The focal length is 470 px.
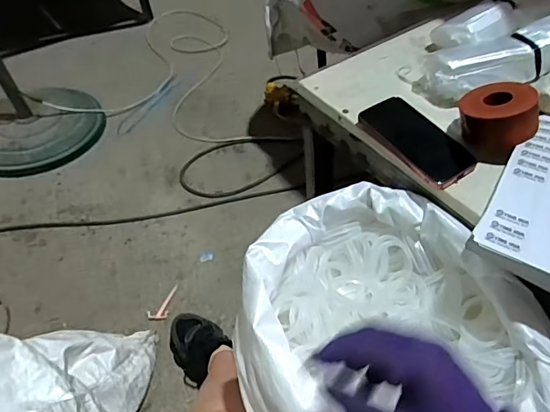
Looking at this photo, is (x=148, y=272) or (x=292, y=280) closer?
(x=292, y=280)

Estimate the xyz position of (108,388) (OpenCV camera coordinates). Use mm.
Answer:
(-310, 355, 975)

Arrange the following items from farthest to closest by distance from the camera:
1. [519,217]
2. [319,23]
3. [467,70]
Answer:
[319,23]
[467,70]
[519,217]

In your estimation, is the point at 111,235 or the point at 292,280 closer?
the point at 292,280

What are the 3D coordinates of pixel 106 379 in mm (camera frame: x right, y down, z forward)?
(-316, 339, 980)

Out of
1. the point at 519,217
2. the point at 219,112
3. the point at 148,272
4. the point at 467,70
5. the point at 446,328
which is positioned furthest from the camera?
the point at 219,112

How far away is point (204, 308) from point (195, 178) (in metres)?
0.438

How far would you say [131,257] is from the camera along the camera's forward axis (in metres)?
1.283

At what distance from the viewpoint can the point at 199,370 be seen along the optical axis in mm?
967

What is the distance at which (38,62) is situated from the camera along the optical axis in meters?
1.817

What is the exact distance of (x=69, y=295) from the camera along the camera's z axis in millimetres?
1230

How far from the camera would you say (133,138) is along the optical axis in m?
1.601

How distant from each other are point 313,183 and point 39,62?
1372mm

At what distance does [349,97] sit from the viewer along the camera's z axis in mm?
698

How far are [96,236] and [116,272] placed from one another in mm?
141

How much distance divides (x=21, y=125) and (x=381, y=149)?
4.263 ft

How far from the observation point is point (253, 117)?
161.0 centimetres

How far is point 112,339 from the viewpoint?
103.8 centimetres

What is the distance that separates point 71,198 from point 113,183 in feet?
0.371

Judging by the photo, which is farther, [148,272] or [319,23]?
[148,272]

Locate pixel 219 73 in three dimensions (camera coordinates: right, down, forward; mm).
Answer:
(-185, -477, 1798)

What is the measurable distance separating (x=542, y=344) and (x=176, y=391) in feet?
2.602

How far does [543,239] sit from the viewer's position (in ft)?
1.499
